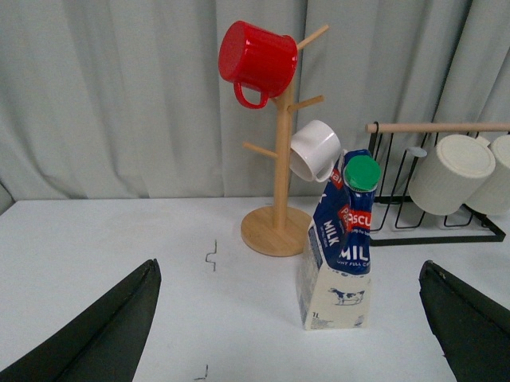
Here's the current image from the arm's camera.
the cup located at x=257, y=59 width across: 86 millimeters
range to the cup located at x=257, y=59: 333 millimeters
